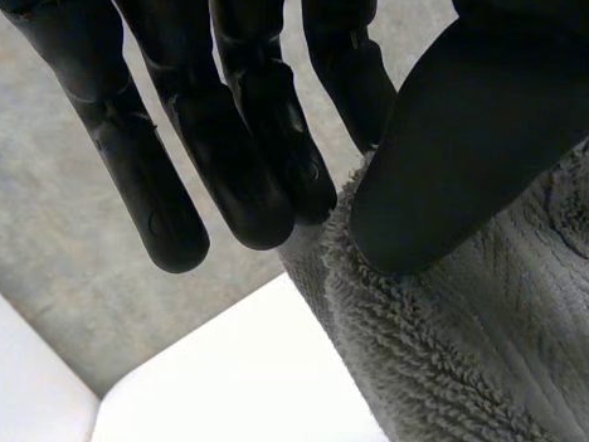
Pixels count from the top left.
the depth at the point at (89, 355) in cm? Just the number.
67.9

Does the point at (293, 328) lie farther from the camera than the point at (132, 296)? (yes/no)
no

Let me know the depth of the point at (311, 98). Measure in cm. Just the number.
67.1

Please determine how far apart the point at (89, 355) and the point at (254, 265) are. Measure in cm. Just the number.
25.7

